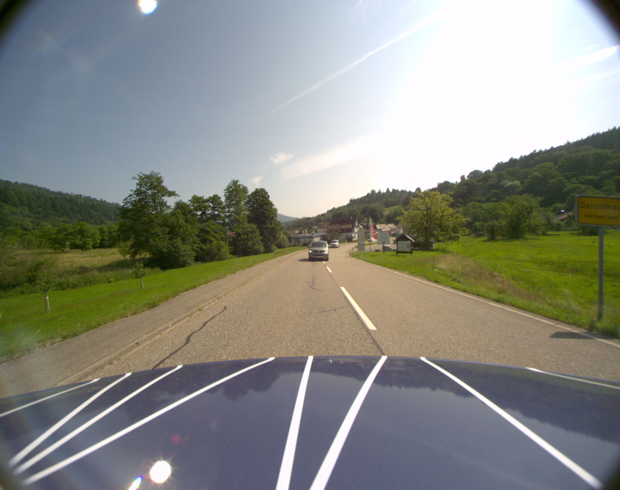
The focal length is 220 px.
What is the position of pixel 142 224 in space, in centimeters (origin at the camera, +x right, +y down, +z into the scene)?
(-2801, -375, 3620)

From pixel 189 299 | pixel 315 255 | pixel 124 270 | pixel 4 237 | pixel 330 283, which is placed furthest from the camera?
pixel 124 270

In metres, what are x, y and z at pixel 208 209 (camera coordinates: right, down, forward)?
(-24.80, -9.23, 52.59)

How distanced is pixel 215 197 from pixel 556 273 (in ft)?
198

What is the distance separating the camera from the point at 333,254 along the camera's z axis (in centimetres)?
3163

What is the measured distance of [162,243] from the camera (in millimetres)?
37747

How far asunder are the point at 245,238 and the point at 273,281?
5327cm

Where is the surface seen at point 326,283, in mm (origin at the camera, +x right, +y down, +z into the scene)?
(664, 1540, 9296)

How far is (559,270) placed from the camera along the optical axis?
19.7 metres

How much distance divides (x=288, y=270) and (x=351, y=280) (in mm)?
5332

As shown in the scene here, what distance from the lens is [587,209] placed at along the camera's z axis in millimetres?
4592

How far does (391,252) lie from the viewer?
96.1 ft

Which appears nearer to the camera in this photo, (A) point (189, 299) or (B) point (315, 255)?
(A) point (189, 299)

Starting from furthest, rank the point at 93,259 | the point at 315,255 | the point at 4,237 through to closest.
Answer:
the point at 93,259 → the point at 4,237 → the point at 315,255

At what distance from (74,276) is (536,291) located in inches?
1839

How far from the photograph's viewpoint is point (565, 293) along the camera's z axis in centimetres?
1310

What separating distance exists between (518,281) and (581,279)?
4920mm

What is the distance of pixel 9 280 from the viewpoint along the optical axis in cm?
2334

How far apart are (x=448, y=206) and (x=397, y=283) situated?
31.7 m

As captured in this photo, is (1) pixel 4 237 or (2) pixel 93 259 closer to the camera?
(1) pixel 4 237

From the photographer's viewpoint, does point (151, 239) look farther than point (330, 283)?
Yes

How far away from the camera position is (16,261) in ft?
76.8

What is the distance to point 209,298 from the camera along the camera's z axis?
6828 millimetres
